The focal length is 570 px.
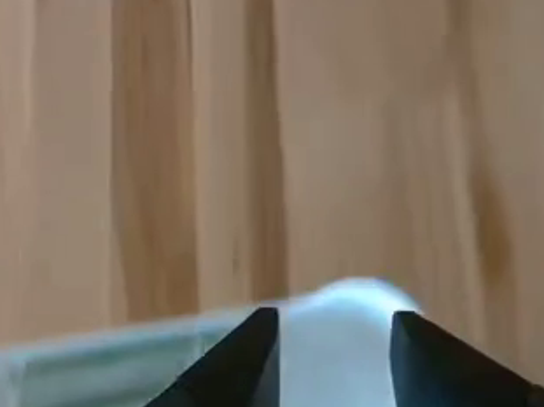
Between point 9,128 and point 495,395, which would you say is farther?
point 9,128

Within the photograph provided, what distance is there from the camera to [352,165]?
0.892ft

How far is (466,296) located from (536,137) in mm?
83

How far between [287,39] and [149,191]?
0.10m

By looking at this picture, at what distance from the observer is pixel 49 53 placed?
30.7cm

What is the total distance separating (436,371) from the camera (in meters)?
0.08

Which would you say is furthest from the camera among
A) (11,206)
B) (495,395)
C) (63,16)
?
(63,16)

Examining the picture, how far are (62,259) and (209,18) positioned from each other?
5.63 inches

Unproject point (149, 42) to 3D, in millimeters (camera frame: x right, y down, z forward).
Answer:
(-63, -83, 301)

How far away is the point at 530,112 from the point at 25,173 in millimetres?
251

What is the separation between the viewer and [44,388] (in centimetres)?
26.6

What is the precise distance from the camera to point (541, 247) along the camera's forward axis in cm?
25.1

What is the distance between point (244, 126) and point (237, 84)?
0.02 meters

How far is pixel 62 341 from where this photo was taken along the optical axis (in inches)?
10.63

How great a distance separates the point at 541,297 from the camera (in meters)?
0.25

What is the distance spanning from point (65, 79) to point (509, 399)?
0.28 metres

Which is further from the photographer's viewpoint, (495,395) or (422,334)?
(422,334)

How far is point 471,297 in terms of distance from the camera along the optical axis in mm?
250

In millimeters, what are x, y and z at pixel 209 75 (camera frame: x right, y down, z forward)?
(-31, -64, 292)

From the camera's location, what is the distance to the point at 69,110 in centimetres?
29.8

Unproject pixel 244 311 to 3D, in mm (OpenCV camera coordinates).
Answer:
(-13, 51, 262)

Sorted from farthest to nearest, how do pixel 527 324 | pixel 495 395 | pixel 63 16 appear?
pixel 63 16 > pixel 527 324 > pixel 495 395
